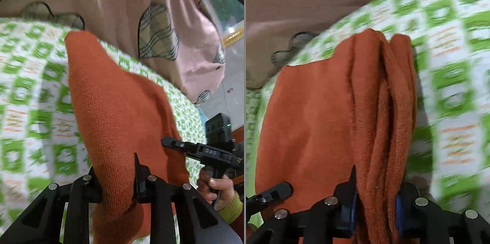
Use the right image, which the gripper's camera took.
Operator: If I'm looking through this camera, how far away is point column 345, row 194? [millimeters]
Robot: Approximately 83 mm
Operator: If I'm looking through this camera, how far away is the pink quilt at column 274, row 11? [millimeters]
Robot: Approximately 231 mm
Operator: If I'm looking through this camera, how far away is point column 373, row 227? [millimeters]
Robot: Approximately 81 mm
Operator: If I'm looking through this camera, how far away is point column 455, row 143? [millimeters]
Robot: Approximately 118 mm
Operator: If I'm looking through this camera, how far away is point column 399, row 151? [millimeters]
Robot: Approximately 92 mm
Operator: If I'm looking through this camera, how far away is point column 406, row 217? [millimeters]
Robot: Approximately 68 mm
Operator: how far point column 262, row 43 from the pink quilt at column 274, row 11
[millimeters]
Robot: Approximately 119 mm
